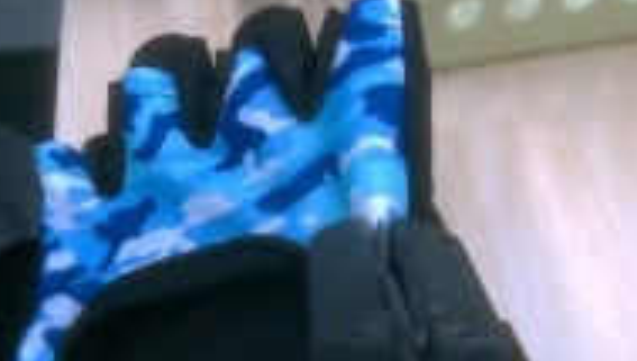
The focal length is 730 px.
1. distance the spot at (608, 140) and the spot at (207, 119)
Measure in centimetres. Roughly is fine. Return JSON.
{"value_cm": 10}
2. From the spot at (257, 32), how far is the spot at (466, 5), in centimetres? Roughly is fine. Return JSON.
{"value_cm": 5}
3. How far away from the viewer does the spot at (257, 32) sit, in centimetres? Roughly is fine. Return JSON.
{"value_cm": 17}
4. Distance from camera: which is greater, the spot at (207, 119) or the spot at (608, 140)? Return JSON.
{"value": "spot at (608, 140)"}
5. Range to the spot at (146, 75), in centimetres? Roughly is fine. Return JSON.
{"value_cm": 17}
6. Can you estimate how far the spot at (153, 99) is from the spot at (271, 38), in centimetres? Roughly is fine. Return JSON.
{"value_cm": 3}
7. Estimate the camera's range to the spot at (466, 5). Measure in centimetres. Roughly is fine. Return JSON.
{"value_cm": 18}
8. Tell me the distance between the camera and the spot at (153, 99). Measure in centimetres. Roughly is fine. Return JSON.
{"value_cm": 16}
